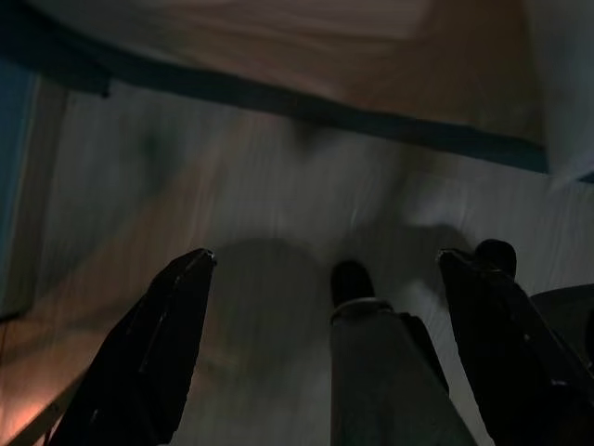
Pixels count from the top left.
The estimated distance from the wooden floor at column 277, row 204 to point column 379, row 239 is 0.180 m.
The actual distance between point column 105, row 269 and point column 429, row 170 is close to 0.580 m.
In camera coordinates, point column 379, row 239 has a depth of 0.636 m.
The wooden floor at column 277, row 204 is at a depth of 0.643 m.
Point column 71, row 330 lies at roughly 0.657 m from the camera.
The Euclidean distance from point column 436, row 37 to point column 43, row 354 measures 0.767 m.
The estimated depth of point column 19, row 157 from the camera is 0.592 m.
